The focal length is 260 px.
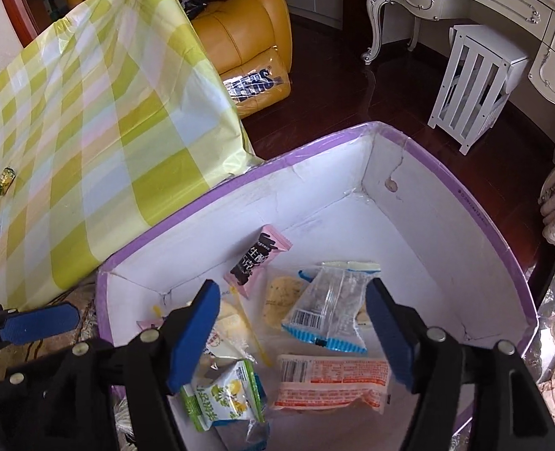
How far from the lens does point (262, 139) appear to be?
3.284ft

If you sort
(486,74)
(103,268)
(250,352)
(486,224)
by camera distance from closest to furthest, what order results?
(486,224), (103,268), (250,352), (486,74)

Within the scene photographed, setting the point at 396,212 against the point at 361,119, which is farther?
the point at 361,119

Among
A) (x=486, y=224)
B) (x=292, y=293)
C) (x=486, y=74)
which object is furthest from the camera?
(x=486, y=74)

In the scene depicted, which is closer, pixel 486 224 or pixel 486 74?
pixel 486 224

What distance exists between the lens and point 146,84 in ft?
0.790

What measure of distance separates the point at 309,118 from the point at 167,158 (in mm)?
952

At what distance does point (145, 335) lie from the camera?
0.074m

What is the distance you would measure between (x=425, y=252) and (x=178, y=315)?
10.23 inches

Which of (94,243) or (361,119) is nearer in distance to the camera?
(94,243)

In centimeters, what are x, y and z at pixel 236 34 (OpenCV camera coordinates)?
(-15.8, -67.4, 73.6)

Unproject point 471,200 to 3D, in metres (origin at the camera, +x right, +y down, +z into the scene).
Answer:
(0.158, -0.019, 0.169)

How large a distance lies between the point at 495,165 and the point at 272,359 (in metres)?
1.180

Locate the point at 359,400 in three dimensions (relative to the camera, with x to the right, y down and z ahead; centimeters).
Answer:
(6.4, 14.3, 16.8)

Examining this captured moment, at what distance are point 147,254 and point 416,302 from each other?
10.92 inches

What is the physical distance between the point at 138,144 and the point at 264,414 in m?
0.270

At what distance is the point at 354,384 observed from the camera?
0.174 m

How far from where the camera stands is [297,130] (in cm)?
100.5

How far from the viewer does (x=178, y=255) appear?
245 millimetres

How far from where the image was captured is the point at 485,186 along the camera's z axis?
78.1cm

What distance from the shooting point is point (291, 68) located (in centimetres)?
123.4

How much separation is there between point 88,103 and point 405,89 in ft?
4.366

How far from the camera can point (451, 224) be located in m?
0.200
